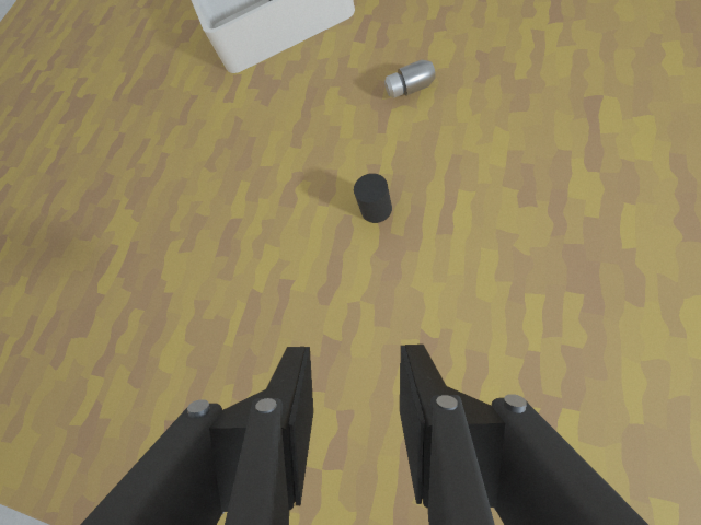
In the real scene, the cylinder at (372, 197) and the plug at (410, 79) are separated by 12.3 cm, point to point.
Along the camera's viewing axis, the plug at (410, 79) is 32.4 cm out.
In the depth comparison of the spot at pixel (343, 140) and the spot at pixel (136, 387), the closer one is the spot at pixel (136, 387).
